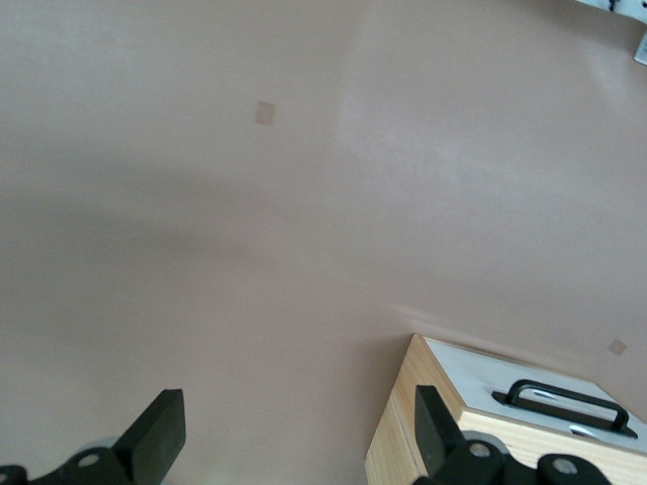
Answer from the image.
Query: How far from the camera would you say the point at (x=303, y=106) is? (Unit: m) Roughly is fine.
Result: 0.55
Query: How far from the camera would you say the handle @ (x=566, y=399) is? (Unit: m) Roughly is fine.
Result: 0.51
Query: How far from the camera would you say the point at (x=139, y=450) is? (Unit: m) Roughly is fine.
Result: 0.11
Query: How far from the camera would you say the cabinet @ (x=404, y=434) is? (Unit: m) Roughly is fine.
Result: 0.56
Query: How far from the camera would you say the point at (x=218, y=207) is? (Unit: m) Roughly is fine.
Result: 0.57
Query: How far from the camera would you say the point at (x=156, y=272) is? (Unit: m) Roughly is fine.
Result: 0.59
